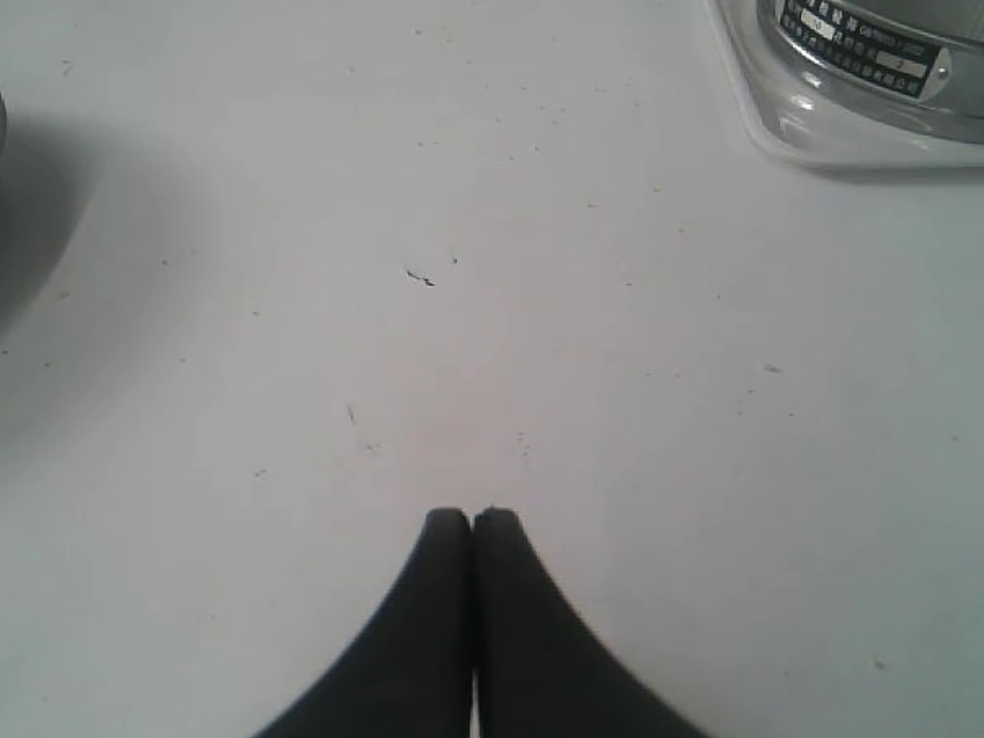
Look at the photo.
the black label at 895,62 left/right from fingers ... Right by 18.3 cm
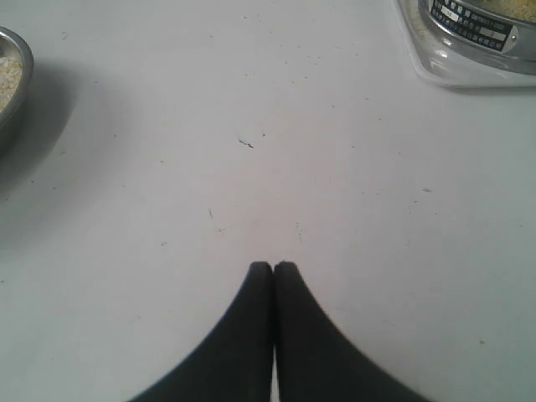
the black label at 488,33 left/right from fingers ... Right by 18.2 cm
